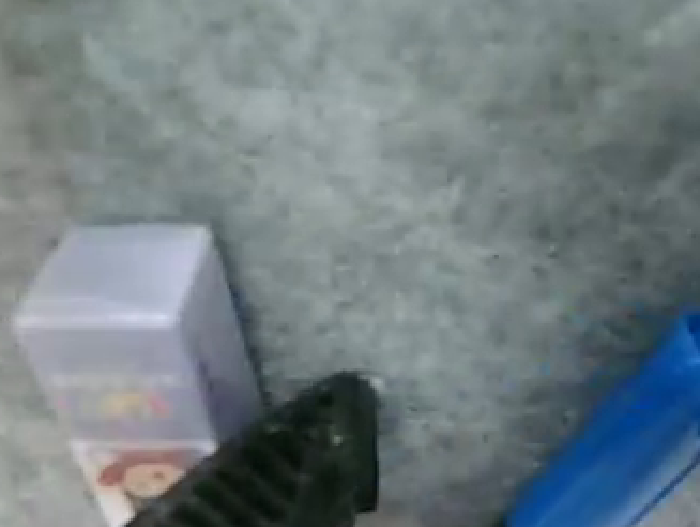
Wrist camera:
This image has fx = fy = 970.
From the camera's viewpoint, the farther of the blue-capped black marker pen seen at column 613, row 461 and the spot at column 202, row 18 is the blue-capped black marker pen seen at column 613, row 461.
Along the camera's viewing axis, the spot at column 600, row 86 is 8.9 centimeters out.
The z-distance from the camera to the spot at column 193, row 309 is 9.7 centimeters.
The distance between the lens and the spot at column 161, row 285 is 9.6 centimeters.
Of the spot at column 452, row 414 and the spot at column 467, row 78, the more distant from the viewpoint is the spot at column 452, row 414.
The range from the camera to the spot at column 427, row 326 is 10.9 centimeters.
